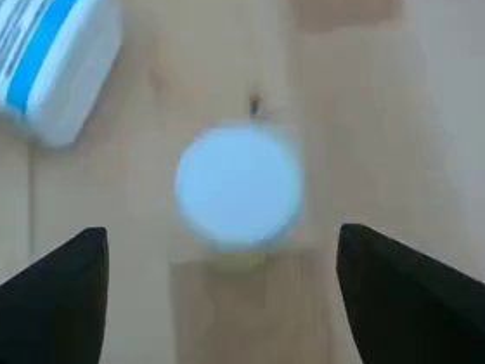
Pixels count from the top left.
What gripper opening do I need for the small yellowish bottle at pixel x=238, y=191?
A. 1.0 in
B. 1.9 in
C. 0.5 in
A
